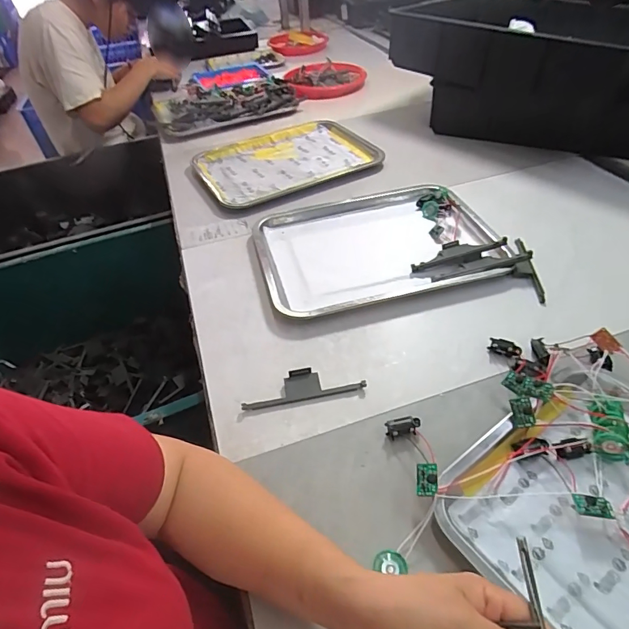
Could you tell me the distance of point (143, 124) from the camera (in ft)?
4.525

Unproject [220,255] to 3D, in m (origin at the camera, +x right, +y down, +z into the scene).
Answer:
(-0.152, -0.094, 0.679)

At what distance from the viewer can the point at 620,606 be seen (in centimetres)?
31.9

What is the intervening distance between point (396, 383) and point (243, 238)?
373 mm

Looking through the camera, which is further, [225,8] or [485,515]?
[225,8]

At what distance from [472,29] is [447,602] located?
0.895 meters

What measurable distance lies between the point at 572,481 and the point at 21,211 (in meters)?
1.469

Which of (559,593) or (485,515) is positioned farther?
(485,515)

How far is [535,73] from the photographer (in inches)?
30.15

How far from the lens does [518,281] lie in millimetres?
589

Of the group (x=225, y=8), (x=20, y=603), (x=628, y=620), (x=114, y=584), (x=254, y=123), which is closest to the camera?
(x=20, y=603)

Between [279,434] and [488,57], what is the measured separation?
0.767m

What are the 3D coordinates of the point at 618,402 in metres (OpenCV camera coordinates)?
(0.301, 0.087, 0.419)

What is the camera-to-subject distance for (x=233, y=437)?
0.443 metres

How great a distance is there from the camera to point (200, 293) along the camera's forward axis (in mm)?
618

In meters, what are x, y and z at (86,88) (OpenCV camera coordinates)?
(-0.599, -0.596, 1.112)

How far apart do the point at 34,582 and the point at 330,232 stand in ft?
1.953

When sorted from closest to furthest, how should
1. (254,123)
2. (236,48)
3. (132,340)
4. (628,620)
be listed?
1. (628,620)
2. (132,340)
3. (254,123)
4. (236,48)

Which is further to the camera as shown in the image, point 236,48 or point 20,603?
point 236,48

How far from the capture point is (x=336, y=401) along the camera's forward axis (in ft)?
1.534

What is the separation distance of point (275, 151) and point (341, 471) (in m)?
0.737

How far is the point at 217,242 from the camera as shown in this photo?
70.2cm

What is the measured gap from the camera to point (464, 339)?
0.519 meters
